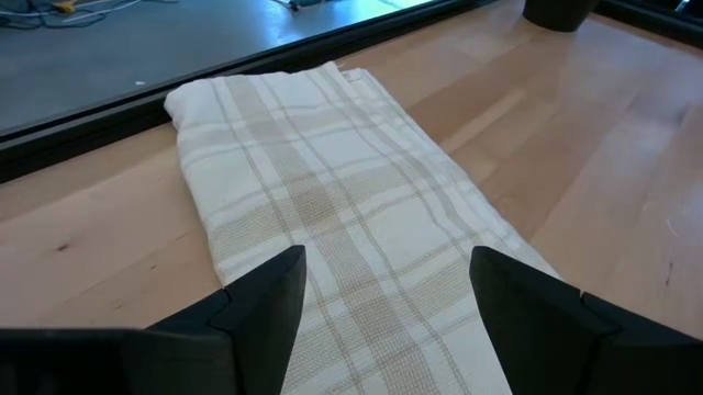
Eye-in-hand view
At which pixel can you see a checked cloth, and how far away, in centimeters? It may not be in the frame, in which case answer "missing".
(320,198), 23 centimetres
